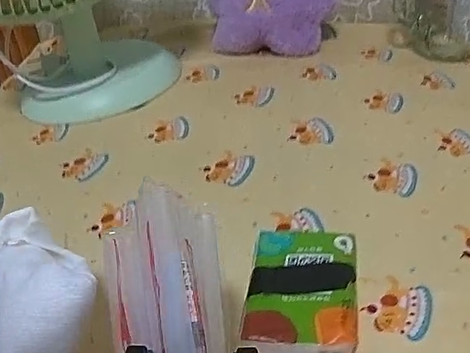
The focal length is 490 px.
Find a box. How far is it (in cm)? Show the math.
Position in the image: (302, 296)
Endpoints: (245, 301), (356, 301)
Span in pixels = 356 - 245 = 111 px
Physical span ≈ 5.2 cm
Distance = focal length × physical span / span in pixels = 490 × 5.2 / 111 = 23.0 cm
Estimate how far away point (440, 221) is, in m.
0.278
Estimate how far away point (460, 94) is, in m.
0.391
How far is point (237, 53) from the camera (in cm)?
51.3
